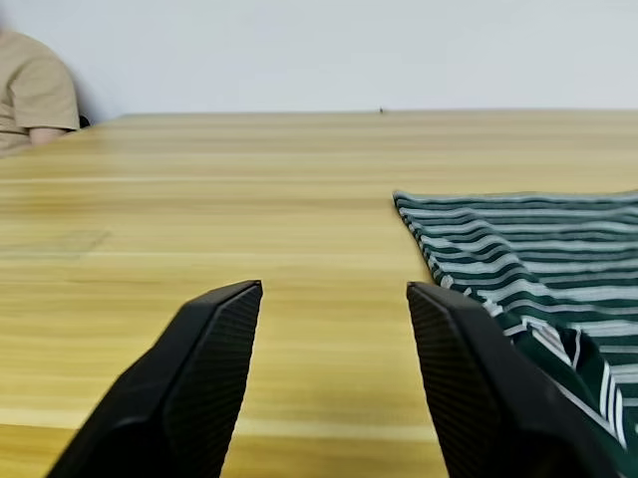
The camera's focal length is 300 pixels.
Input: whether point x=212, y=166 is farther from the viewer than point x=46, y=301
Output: yes
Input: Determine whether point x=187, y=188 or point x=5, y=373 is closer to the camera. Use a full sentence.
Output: Weighing point x=187, y=188 against point x=5, y=373 for camera distance, the nearer is point x=5, y=373.
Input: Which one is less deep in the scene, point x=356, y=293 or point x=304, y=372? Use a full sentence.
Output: Comparing point x=356, y=293 and point x=304, y=372, the smaller distance from the camera belongs to point x=304, y=372.
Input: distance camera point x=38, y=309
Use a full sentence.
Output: The photo places point x=38, y=309 at a depth of 227 mm.
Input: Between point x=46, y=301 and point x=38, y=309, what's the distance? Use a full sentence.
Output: The segment joining point x=46, y=301 and point x=38, y=309 has a length of 8 mm.
